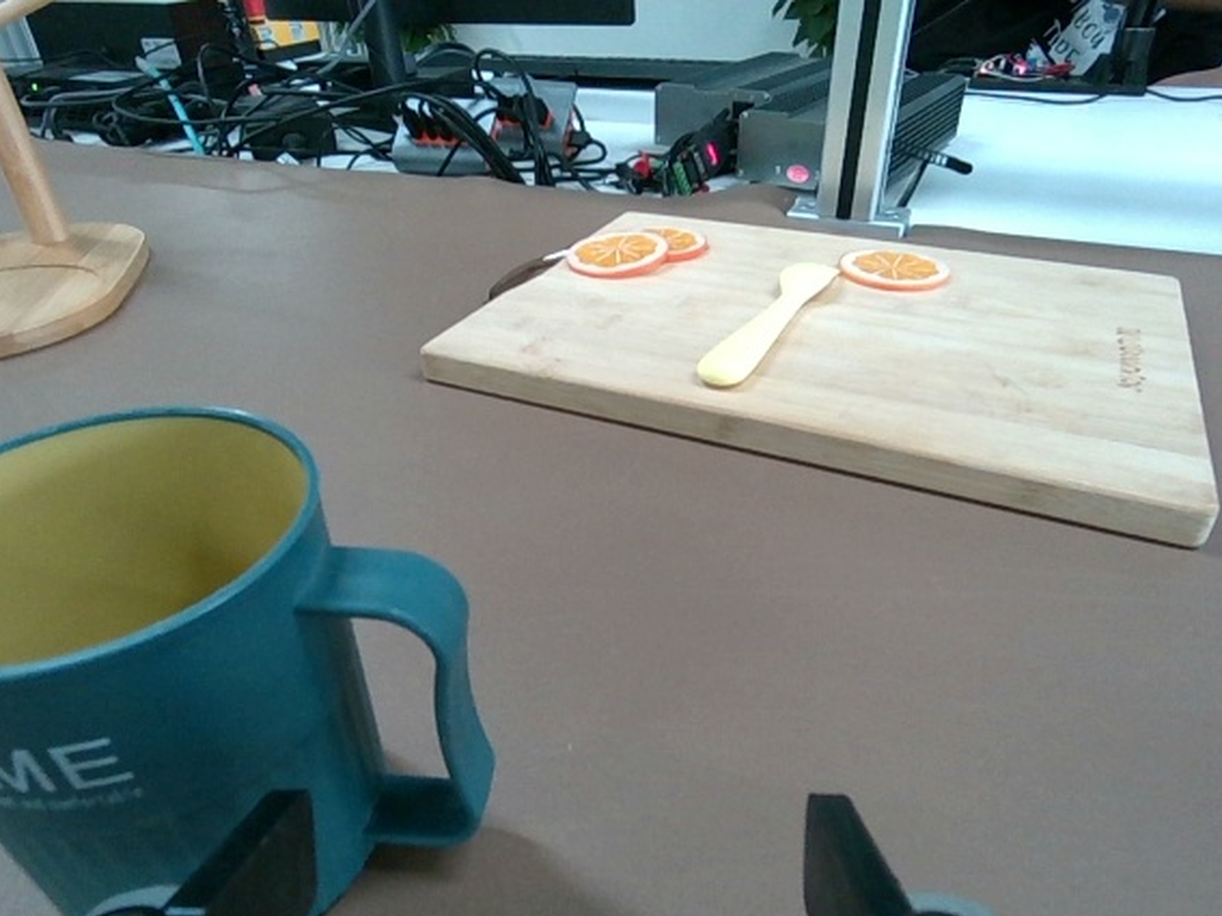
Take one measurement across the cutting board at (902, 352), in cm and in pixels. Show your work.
Physical span ~ 32.2 cm
Edges: (543, 273), (1202, 418)
Span in the image = sqrt((1202 - 543)**2 + (418 - 273)**2) = 675 px
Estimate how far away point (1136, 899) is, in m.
0.188
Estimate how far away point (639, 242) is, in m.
0.487
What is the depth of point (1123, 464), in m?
0.303
